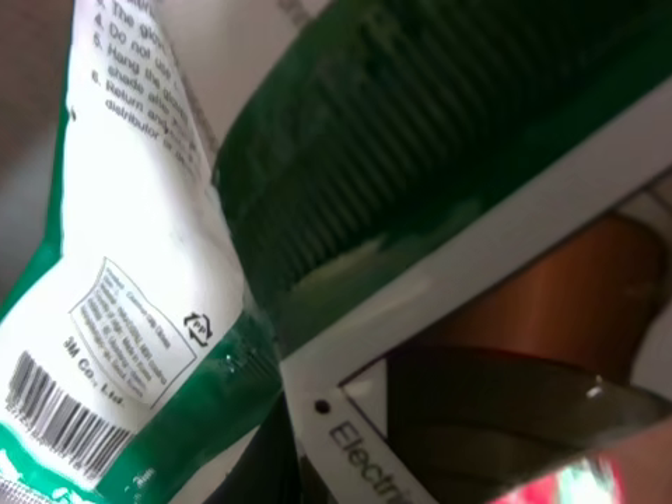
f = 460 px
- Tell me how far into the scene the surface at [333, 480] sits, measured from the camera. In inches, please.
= 2.6
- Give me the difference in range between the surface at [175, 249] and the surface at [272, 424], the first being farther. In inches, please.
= 1.3
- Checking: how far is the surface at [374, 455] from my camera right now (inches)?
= 2.6
